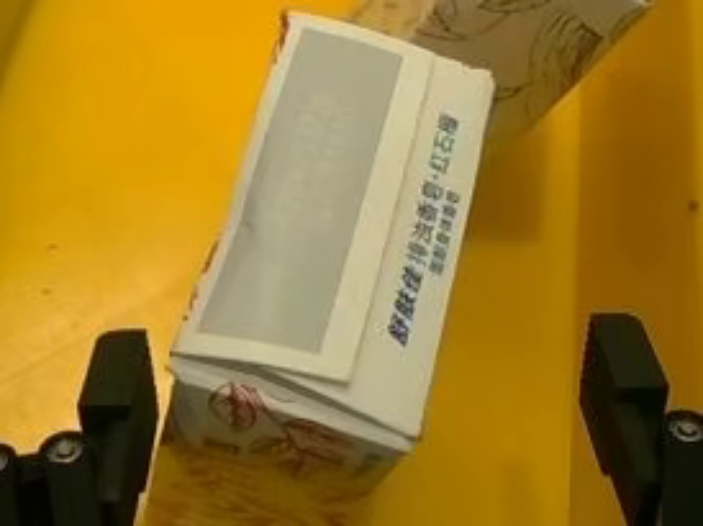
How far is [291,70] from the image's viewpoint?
0.14m

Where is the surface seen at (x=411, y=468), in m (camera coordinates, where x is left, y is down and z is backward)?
(-0.014, 0.047, -0.231)

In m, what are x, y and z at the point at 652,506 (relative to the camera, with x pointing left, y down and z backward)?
(-0.043, 0.035, -0.146)

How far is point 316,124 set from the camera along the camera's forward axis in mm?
140

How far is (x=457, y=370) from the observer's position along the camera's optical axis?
0.24 metres

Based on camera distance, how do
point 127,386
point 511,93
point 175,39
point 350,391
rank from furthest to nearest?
1. point 175,39
2. point 511,93
3. point 127,386
4. point 350,391

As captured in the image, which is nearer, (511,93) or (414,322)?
(414,322)

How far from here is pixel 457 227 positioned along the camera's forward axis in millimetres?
140

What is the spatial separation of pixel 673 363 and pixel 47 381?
0.13 m

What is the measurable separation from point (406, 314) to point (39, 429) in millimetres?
119

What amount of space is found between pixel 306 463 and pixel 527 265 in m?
0.14

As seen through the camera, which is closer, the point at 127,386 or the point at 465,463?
the point at 127,386

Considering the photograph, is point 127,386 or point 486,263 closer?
point 127,386

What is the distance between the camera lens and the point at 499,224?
26.6 centimetres

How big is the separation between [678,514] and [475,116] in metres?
0.06

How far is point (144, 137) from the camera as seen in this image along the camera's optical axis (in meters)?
0.26

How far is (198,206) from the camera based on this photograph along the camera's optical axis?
0.25 metres

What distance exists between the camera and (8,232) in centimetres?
24.0

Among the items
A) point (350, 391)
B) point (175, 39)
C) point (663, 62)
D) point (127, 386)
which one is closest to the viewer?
point (350, 391)

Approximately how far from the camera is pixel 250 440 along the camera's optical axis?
137mm

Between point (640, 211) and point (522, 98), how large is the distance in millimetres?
43

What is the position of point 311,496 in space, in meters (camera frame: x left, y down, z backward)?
(0.006, 0.036, -0.157)

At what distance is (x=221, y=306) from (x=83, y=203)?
0.434 ft
